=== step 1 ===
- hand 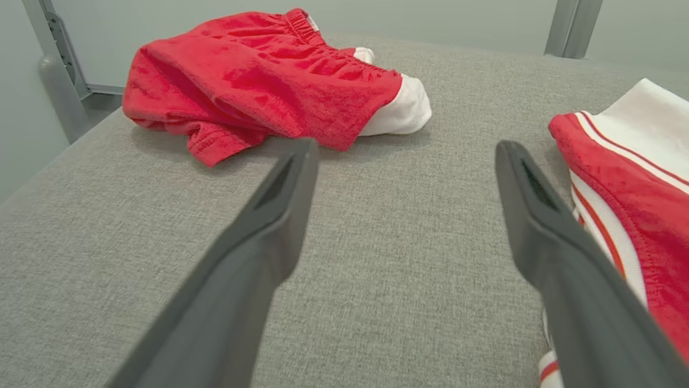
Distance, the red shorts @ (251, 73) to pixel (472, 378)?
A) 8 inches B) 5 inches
A) 8 inches
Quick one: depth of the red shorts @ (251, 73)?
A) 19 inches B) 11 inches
B) 11 inches
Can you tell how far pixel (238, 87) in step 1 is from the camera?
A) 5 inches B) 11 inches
B) 11 inches
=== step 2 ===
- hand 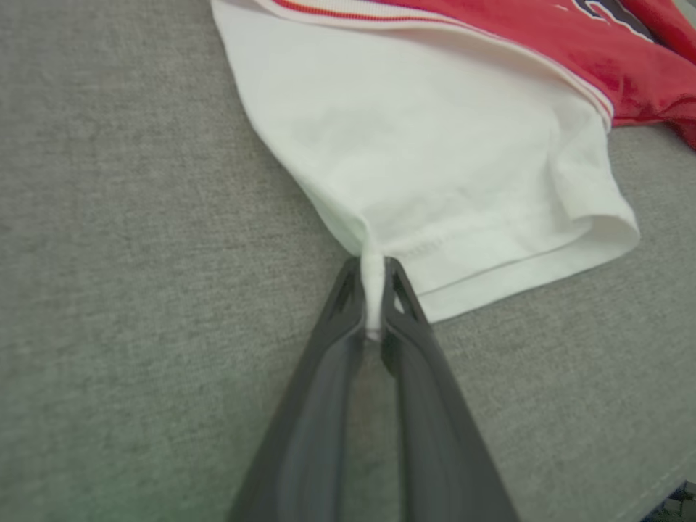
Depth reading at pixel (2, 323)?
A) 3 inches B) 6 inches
A) 3 inches
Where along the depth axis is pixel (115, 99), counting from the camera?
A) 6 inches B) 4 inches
B) 4 inches
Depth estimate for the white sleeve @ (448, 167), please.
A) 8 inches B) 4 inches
B) 4 inches
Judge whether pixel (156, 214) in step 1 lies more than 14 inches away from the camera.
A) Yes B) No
B) No
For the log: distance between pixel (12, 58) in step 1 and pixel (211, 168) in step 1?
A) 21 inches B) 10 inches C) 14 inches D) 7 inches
A) 21 inches
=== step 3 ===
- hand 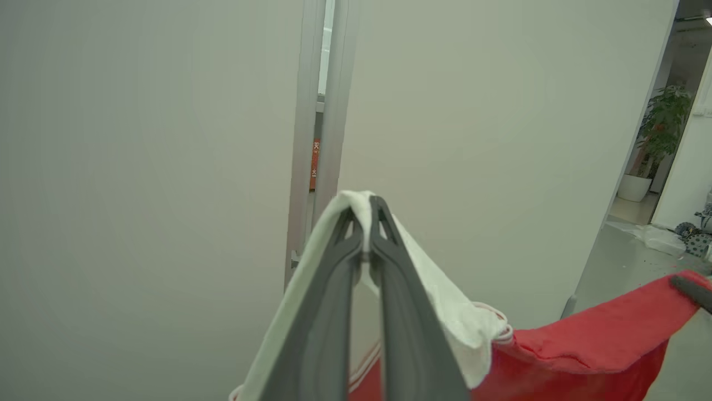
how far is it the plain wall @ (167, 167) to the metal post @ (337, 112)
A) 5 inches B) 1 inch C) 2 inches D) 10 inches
D) 10 inches
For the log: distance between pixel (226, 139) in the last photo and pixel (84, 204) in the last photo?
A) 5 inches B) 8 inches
B) 8 inches
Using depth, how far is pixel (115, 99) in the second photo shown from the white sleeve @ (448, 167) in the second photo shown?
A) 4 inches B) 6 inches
A) 4 inches
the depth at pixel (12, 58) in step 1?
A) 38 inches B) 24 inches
B) 24 inches
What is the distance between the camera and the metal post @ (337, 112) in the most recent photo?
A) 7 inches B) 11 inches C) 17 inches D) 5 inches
C) 17 inches
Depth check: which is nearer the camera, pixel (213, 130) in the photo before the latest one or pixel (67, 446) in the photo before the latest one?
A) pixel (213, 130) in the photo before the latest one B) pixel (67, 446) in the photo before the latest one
B) pixel (67, 446) in the photo before the latest one
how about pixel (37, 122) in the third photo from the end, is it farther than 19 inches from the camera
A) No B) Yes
B) Yes
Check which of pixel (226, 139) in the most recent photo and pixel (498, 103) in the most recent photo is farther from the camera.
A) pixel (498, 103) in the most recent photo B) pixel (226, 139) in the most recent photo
A) pixel (498, 103) in the most recent photo
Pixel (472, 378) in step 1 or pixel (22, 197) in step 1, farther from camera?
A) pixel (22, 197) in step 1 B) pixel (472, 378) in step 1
A) pixel (22, 197) in step 1
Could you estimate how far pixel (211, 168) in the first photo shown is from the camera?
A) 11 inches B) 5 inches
A) 11 inches
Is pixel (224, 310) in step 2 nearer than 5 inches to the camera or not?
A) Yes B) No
A) Yes
